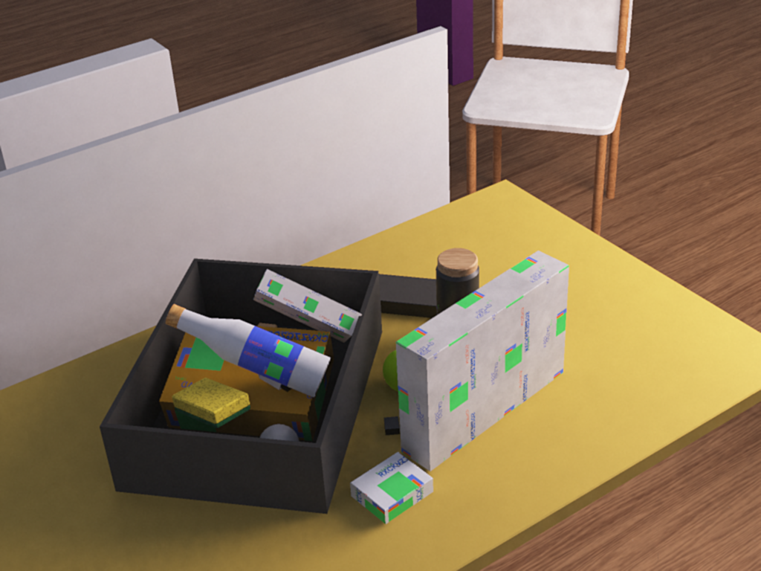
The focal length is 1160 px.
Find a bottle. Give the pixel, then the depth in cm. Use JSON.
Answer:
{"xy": [255, 349], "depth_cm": 160.1}

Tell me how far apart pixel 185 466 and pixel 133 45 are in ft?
6.092

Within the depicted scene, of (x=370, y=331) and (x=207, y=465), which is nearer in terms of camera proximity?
(x=207, y=465)

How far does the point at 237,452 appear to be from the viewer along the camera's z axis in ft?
4.978

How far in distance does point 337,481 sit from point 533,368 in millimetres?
335

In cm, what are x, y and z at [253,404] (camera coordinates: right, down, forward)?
(-17.9, 16.7, 164.3)

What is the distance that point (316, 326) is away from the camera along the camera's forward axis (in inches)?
69.34

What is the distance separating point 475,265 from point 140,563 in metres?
0.649

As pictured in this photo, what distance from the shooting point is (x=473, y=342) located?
5.108ft

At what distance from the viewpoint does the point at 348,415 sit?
164.6 centimetres

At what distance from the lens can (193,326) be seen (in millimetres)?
1617

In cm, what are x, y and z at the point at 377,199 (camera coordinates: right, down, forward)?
(-0.7, -17.3, 234.8)

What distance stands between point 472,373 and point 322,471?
24.6cm

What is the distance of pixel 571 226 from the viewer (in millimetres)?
2102

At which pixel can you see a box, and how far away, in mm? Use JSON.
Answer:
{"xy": [306, 305], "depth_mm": 1700}

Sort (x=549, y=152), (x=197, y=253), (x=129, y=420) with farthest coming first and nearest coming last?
(x=549, y=152) > (x=197, y=253) > (x=129, y=420)

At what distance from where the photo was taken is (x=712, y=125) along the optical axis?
4.210 m

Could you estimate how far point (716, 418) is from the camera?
168.1cm

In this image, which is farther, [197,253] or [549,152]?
[549,152]
